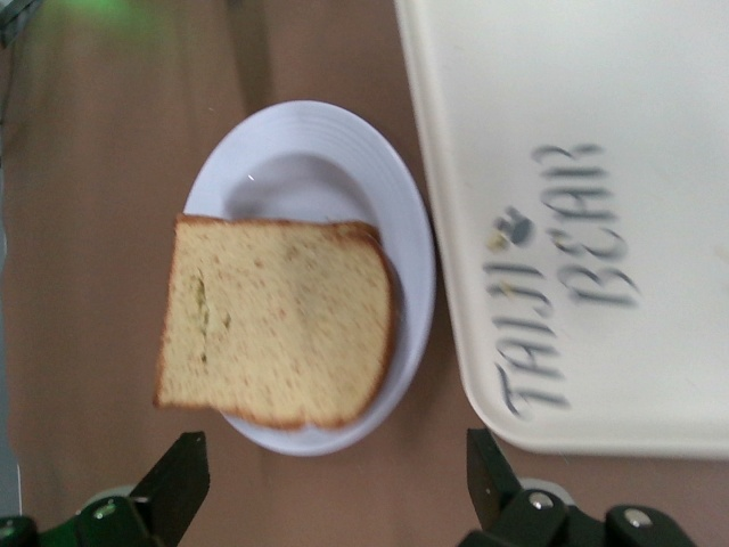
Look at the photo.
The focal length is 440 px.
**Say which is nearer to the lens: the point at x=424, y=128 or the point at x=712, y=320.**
The point at x=712, y=320.

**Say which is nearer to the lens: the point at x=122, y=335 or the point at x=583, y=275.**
The point at x=583, y=275.

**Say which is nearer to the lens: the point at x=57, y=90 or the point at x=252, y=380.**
The point at x=252, y=380.

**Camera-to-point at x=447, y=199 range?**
24.8 cm.

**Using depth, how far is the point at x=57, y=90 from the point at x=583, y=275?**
66.4 cm.

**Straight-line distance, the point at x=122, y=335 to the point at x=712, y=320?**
48.3 cm.

